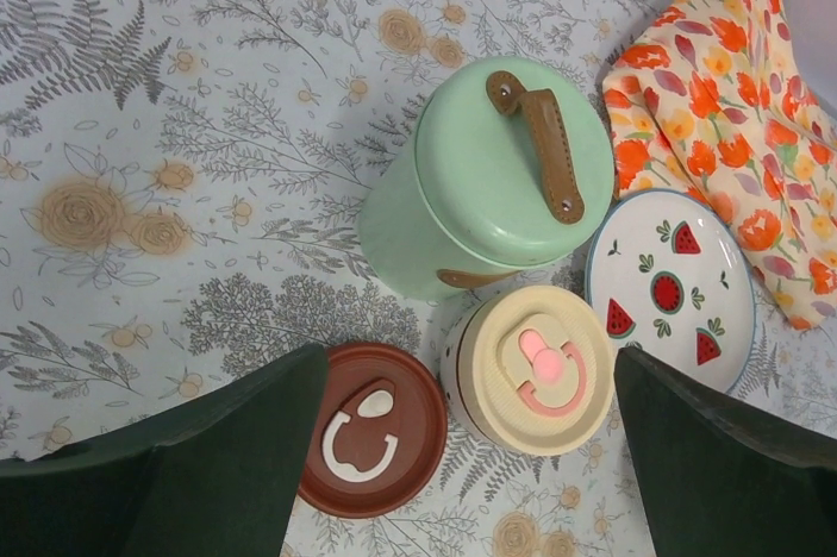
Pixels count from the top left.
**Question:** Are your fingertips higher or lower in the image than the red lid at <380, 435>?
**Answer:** higher

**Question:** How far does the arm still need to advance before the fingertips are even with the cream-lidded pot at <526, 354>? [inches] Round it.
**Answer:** around 4 inches

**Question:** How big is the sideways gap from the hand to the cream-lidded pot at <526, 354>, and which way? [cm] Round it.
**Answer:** right by 3 centimetres

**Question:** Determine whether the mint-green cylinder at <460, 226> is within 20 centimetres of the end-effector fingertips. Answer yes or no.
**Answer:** yes

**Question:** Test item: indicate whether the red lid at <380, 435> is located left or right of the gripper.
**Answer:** left

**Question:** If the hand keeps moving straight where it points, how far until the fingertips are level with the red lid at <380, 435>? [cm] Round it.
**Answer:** around 6 centimetres

